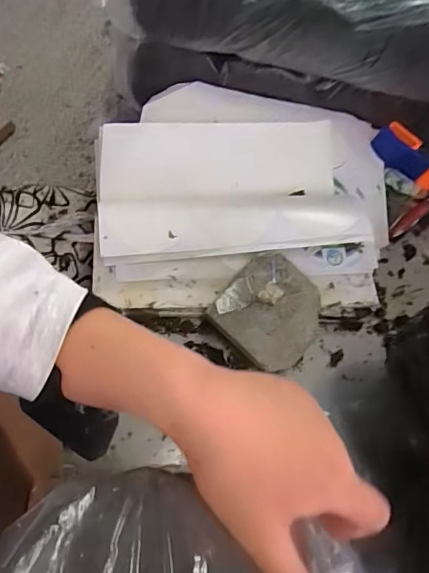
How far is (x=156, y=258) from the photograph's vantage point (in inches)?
28.47

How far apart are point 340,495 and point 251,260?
502 mm

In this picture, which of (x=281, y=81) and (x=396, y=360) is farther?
(x=281, y=81)

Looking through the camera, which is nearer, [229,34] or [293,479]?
[293,479]

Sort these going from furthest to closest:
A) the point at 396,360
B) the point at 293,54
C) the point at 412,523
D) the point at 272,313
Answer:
the point at 293,54 > the point at 272,313 > the point at 396,360 > the point at 412,523

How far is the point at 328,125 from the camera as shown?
2.878ft

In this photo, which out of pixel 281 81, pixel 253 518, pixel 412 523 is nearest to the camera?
pixel 253 518

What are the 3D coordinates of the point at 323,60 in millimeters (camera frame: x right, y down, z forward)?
(179, -381, 804)

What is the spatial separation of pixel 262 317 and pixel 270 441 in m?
0.46

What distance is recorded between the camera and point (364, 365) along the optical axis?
742 mm

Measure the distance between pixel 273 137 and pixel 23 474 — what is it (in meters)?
0.70

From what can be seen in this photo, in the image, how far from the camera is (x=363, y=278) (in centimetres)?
78.6

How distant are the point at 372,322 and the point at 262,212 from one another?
0.814ft

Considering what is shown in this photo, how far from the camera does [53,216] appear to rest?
35.89 inches

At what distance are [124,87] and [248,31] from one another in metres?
0.41

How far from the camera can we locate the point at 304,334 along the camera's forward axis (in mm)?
700

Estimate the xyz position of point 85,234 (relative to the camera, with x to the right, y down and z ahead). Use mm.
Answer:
(-258, -104, 896)

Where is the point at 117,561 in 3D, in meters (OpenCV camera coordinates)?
(-0.051, 0.142, 0.240)

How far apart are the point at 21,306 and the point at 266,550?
18.1 cm

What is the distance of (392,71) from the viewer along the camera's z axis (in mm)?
784

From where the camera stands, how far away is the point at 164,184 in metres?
0.80

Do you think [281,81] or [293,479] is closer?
[293,479]

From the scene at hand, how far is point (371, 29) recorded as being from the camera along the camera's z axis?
71.1 centimetres
